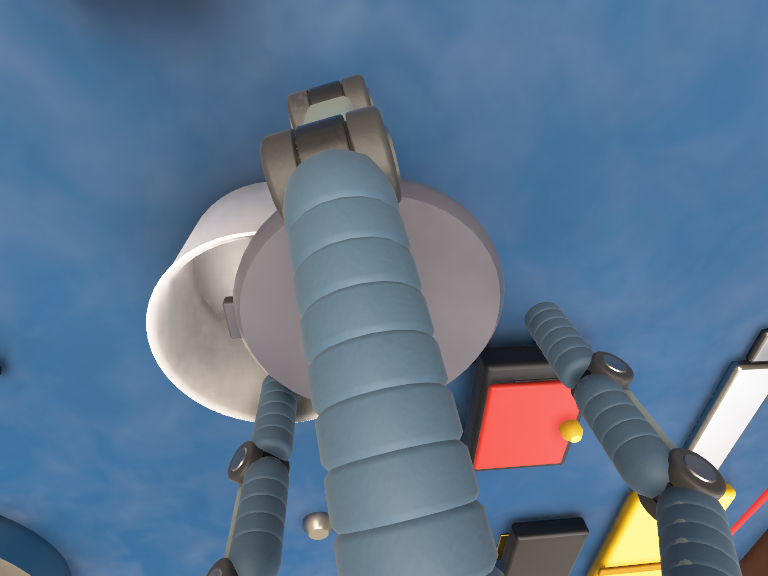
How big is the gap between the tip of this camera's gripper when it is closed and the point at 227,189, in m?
0.09

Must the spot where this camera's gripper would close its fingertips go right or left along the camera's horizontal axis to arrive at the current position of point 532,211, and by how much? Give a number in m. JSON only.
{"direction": "right", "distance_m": 0.068}

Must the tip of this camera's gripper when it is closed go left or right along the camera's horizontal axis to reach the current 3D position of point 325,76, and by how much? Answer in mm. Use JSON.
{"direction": "left", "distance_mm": 26}

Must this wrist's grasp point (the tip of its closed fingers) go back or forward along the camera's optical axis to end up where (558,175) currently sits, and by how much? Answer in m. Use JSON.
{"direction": "forward", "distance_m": 0.029}

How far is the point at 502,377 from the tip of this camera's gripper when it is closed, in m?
0.10

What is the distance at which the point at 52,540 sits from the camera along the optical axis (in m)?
0.31

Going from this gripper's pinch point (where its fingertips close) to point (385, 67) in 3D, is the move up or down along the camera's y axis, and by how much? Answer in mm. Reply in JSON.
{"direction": "up", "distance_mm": 87}

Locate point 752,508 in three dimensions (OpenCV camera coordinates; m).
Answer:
(0.315, 0.189, 0.384)

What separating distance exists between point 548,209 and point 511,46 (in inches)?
2.94

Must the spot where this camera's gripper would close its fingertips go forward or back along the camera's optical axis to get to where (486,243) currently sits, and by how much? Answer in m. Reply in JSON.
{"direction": "back", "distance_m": 0.026}

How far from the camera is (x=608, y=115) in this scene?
193 mm

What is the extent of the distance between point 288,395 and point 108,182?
116 millimetres

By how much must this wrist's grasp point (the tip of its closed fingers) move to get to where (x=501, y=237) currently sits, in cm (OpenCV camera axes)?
(5.5, -2.6, 4.4)

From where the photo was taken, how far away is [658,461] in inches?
4.89

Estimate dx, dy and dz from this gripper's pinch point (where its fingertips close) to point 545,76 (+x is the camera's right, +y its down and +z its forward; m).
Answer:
(0.063, -0.087, 0.006)

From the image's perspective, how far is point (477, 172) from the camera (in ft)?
0.66

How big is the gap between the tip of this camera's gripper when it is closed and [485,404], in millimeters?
108

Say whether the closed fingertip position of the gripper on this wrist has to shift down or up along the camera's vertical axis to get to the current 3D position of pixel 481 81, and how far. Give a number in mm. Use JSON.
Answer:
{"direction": "up", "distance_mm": 84}

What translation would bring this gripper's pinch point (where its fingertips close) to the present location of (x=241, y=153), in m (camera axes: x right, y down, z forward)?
(-0.062, -0.057, 0.010)

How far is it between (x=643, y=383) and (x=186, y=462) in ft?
0.97
